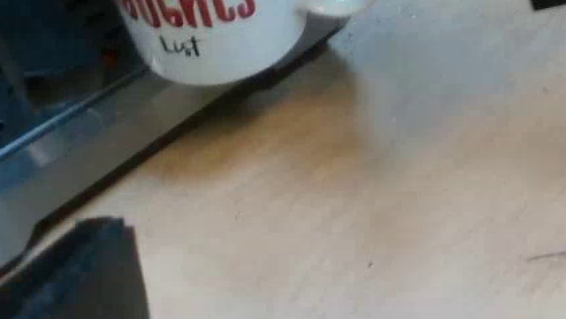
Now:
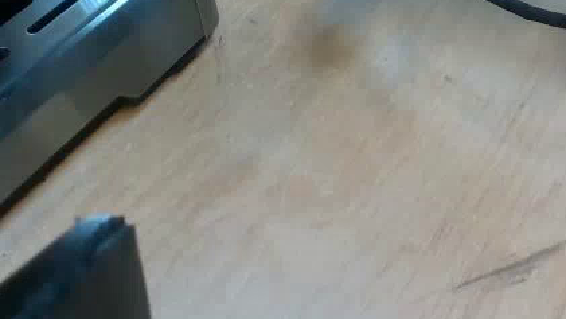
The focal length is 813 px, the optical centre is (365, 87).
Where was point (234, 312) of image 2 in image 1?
[336, 249]
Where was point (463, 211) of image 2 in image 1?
[542, 201]
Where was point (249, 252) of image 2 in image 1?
[354, 205]
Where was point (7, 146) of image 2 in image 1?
[177, 89]
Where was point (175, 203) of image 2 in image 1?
[298, 159]
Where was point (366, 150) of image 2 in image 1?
[463, 139]
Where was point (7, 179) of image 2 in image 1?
[174, 116]
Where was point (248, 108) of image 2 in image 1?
[366, 93]
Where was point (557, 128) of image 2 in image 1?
out of view
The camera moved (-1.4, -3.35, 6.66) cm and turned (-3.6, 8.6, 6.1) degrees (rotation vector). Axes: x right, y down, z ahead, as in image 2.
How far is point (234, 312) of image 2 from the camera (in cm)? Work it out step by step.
Match in image 1: (336, 249)
Lens distortion: small
Without the rotation = (336, 249) rotated by (3.6, -8.6, -6.1) degrees = (228, 207)
Parallax in y = 207 - 312 = -105 px
Pixels from centre = 207 - 87 = 120 px
Depth = (focal length * move down - pixels from centre * move ahead) / parallax = (813 * (-3.35) - 120 * 6.66) / (-105) = (-2723.55 - 799.2) / (-105) = -3522.75 / (-105) = 33.5 cm
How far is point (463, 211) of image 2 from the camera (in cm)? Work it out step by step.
Match in image 1: (542, 201)
Lens distortion: small
Without the rotation = (542, 201) rotated by (3.6, -8.6, -6.1) degrees = (425, 135)
Parallax in y = 135 - 211 = -76 px
Pixels from centre = 135 - 87 = 48 px
Depth = (focal length * move down - pixels from centre * move ahead) / parallax = (813 * (-3.35) - 48 * 6.66) / (-76) = (-2723.55 - 319.68) / (-76) = -3043.23 / (-76) = 40.0 cm
